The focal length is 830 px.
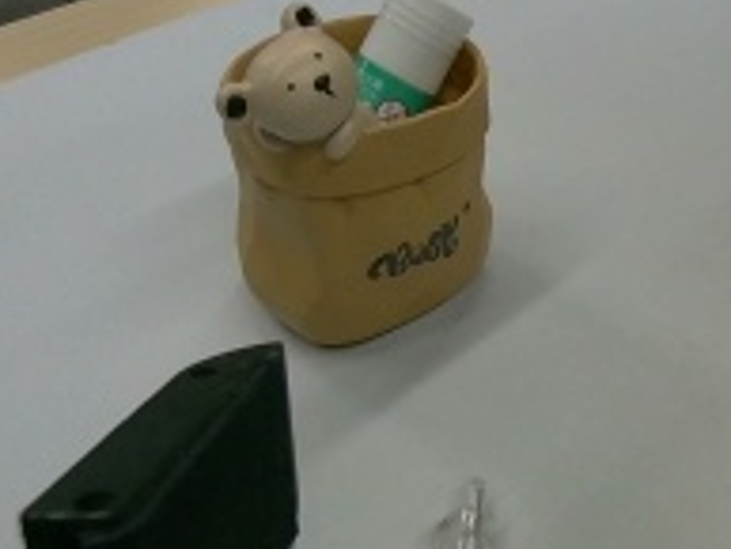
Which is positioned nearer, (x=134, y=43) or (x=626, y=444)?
(x=626, y=444)

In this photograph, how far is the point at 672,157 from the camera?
335 mm

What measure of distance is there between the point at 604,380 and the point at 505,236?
7.7 centimetres

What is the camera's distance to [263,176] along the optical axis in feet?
0.792

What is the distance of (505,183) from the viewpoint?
0.331 meters

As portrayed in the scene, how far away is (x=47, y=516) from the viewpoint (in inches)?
2.69

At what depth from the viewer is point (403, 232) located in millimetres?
249

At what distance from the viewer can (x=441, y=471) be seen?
0.772 ft

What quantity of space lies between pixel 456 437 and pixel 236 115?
0.108m

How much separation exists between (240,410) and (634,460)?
17.5 centimetres

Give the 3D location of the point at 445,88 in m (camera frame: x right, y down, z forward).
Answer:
(0.026, -0.058, 0.264)

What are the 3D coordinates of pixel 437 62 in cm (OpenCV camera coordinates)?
(2.2, -6.2, 24.8)

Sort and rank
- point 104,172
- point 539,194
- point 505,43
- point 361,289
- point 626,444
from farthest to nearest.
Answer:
point 505,43 → point 104,172 → point 539,194 → point 361,289 → point 626,444

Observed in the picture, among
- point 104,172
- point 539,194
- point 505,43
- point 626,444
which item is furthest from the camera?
point 505,43

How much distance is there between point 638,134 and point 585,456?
0.569ft

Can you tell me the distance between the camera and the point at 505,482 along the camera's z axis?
230 mm

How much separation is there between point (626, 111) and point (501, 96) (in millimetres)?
58

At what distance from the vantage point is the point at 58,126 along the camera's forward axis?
0.386 metres

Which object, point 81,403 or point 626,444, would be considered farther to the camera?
point 81,403

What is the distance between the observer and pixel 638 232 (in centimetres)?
30.2

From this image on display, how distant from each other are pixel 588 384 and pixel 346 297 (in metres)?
0.080

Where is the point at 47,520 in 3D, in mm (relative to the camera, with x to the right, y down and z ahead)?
(-24, 19, 68)

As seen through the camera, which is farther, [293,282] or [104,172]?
[104,172]
